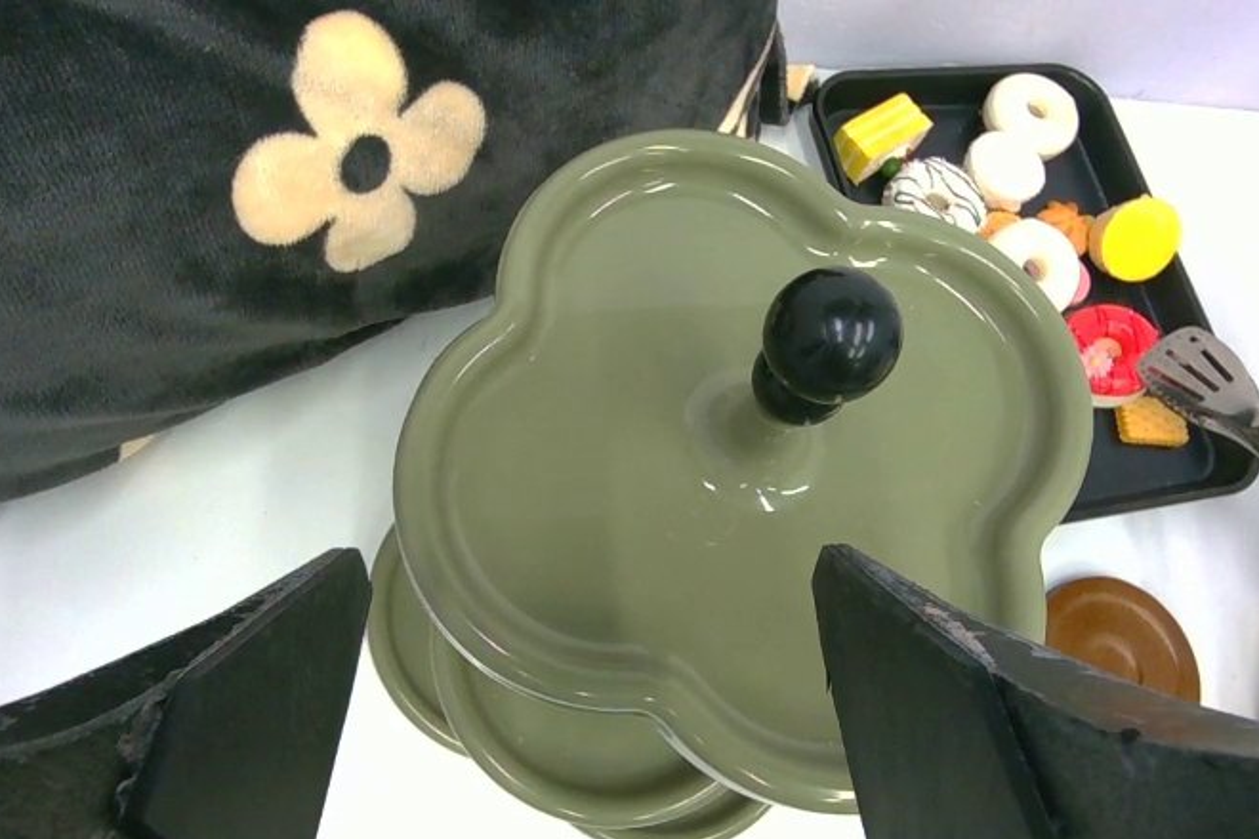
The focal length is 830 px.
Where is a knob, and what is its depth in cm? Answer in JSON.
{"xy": [832, 328], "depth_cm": 16.9}
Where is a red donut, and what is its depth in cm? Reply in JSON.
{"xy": [1113, 332], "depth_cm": 53.5}
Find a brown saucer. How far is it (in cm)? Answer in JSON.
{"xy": [1113, 628], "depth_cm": 49.4}
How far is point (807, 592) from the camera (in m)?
0.225
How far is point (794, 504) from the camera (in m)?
0.233
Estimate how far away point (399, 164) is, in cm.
33.1
